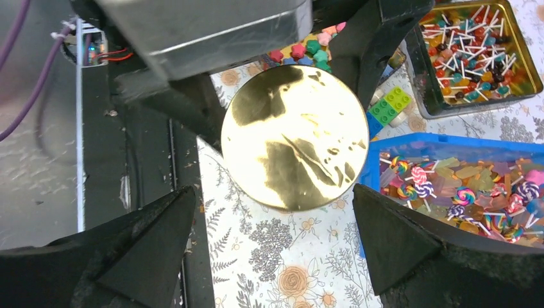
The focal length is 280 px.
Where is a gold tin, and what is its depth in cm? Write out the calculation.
Pixel: (295, 131)
Edges: (221, 138), (368, 138)
Span in pixels = 368 - 221 = 147 px
Actual span ≈ 8.1 cm
Distance = focal length × actual span / span in pixels = 280 × 8.1 / 147 = 15.4 cm
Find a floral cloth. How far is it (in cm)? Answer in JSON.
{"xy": [288, 263], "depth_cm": 38.6}
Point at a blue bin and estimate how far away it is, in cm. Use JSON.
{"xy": [437, 147], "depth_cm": 33.8}
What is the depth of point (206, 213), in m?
0.392
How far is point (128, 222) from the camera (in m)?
0.092
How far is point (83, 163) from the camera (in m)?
0.389
